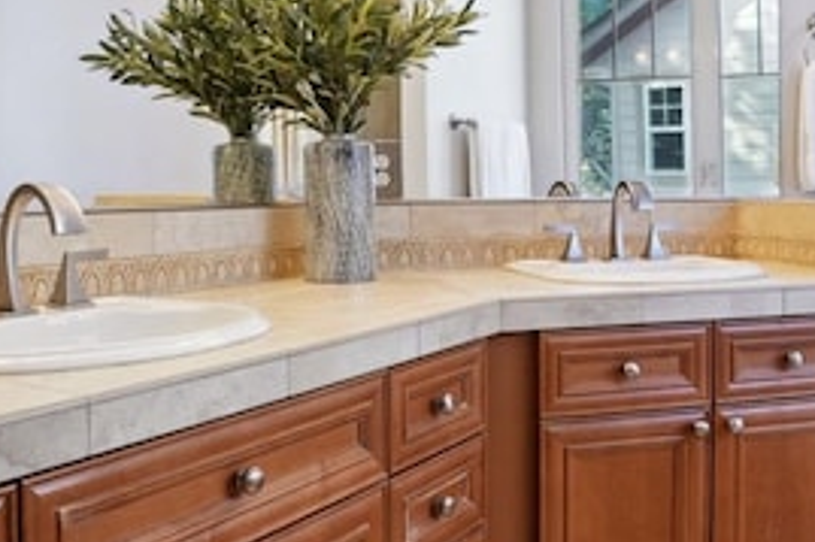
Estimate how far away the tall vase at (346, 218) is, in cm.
191.1
